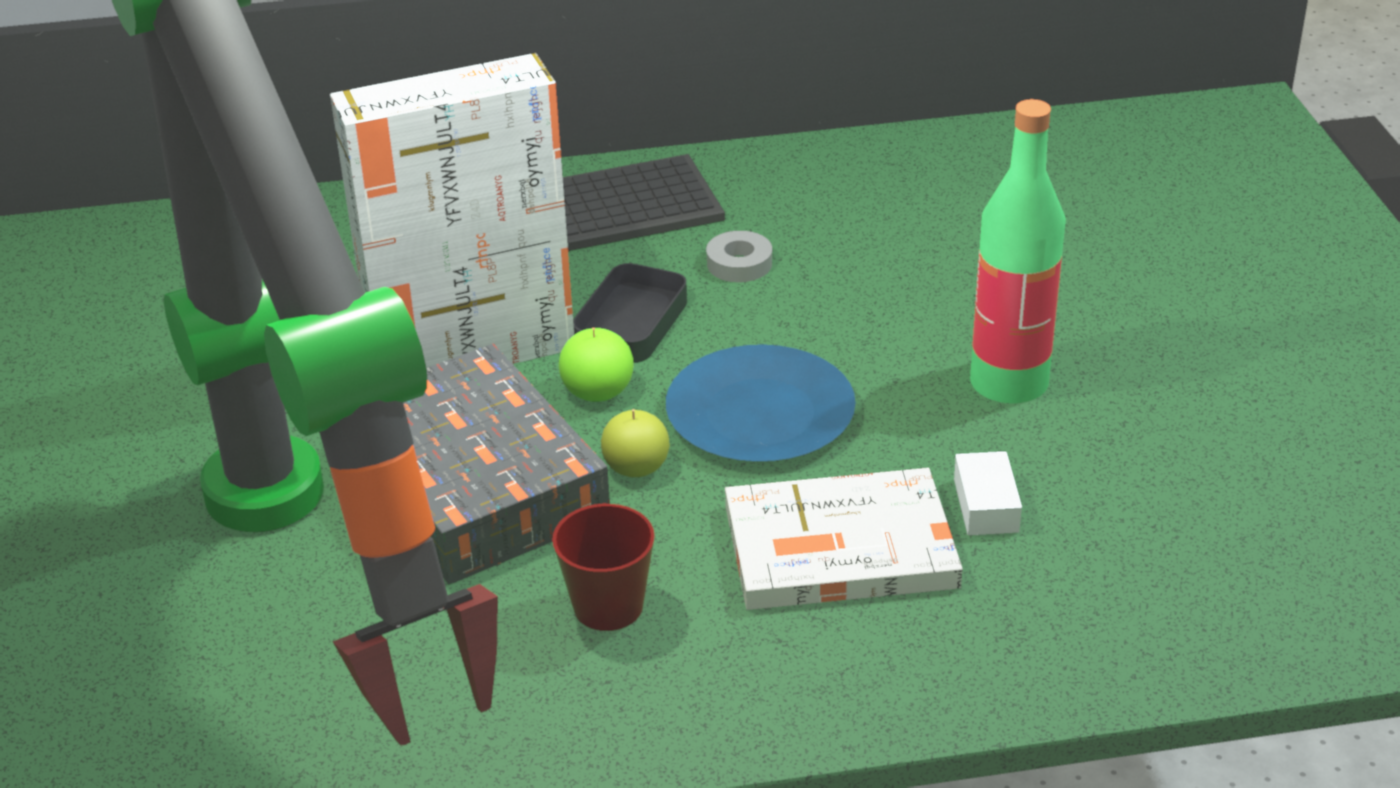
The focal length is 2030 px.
| the bottle at [1019, 270] range from camera (cm) | 186 |
| 3D dist the bottle at [1019, 270] to the box at [841, 538] (cm) | 31 |
| the spot at pixel [31, 774] depth (cm) | 160 |
| point-to-point distance the spot at pixel [624, 213]–the spot at pixel [371, 235] (cm) | 40 |
| the box at [841, 538] z distance from camera (cm) | 177 |
| distance from the spot at pixel [562, 154] to the spot at pixel [495, 206] (cm) | 44 |
| far object the spot at pixel [386, 312] vs the spot at pixel [562, 154] | spot at pixel [562, 154] |
